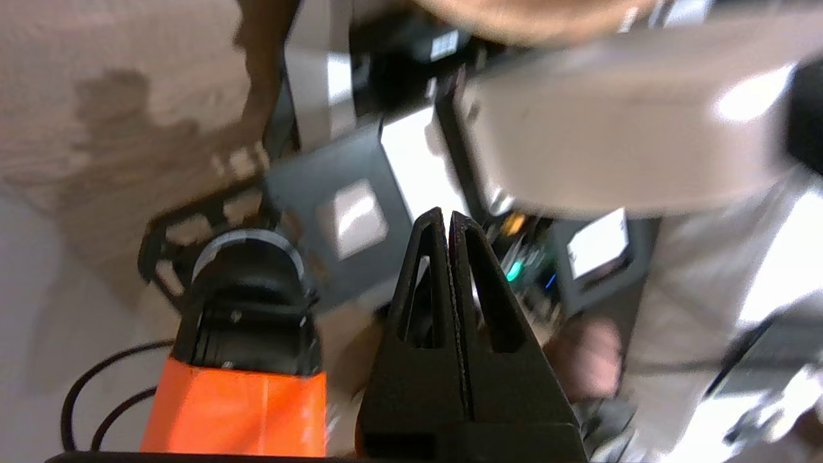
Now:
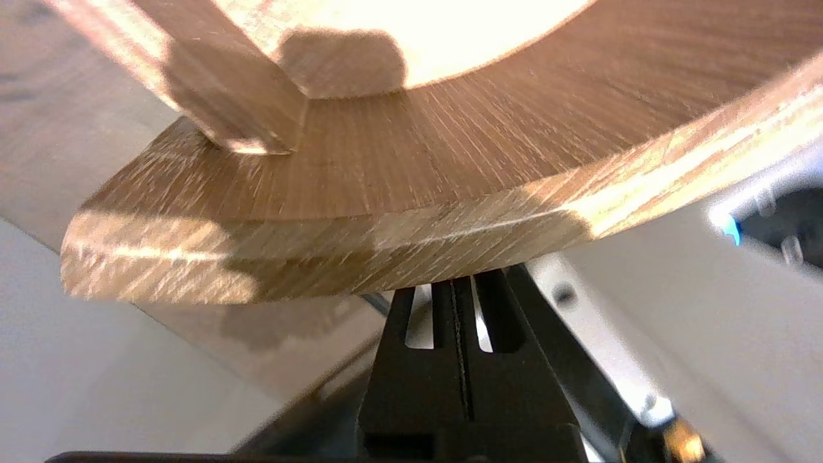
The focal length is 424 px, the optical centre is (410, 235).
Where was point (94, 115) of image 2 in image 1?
out of view
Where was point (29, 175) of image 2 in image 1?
out of view
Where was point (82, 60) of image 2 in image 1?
out of view
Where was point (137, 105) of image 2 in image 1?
out of view
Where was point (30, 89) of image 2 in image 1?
out of view
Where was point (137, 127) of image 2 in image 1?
out of view
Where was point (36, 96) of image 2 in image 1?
out of view
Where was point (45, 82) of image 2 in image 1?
out of view
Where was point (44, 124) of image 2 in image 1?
out of view
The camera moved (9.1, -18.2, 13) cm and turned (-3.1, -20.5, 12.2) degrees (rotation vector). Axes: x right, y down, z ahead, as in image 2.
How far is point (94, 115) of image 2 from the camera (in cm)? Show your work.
In image 1: out of view, so can't triangulate
Estimated depth ≈ 63.7 cm
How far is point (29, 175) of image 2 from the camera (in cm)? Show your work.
In image 1: out of view, so can't triangulate
Estimated depth ≈ 66.9 cm
